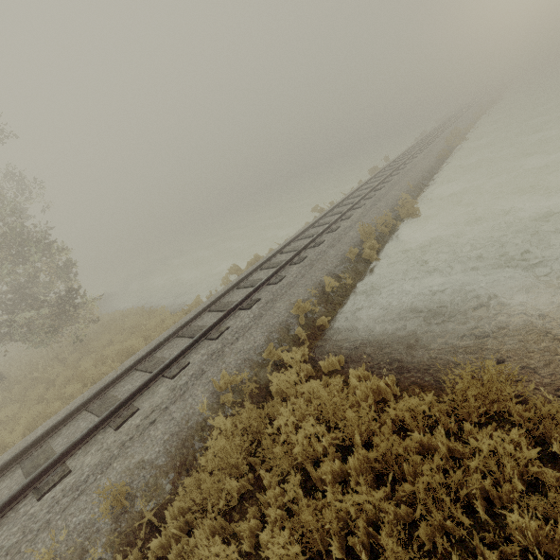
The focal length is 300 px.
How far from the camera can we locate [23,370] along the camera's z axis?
13186 mm

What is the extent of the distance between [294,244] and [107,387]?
871 cm

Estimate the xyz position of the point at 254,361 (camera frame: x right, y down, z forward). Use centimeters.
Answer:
(-54, 177, 650)

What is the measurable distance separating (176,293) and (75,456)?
12.8 metres

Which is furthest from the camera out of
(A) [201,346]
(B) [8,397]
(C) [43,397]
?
(B) [8,397]

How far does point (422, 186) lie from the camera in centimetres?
1554

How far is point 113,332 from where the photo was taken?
44.1ft

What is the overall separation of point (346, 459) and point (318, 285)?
5.17 m

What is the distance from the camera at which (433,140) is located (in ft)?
80.9

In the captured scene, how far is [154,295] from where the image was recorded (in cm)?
2014

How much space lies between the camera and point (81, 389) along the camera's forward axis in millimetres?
9400

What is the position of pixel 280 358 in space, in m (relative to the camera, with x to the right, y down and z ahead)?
(0.01, 1.71, 6.52)

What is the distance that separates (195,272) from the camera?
71.9 feet

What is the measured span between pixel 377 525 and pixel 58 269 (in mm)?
14519

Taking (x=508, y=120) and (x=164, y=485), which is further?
(x=508, y=120)

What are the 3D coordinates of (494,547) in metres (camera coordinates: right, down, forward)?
(1.98, 2.47, 2.77)

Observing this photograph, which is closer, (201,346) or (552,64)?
(201,346)

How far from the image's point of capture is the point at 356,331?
684cm

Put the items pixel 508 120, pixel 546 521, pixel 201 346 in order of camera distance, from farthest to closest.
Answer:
pixel 508 120, pixel 201 346, pixel 546 521

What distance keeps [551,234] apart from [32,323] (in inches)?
694

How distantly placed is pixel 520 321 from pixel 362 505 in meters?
4.11

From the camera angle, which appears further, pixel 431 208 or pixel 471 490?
pixel 431 208
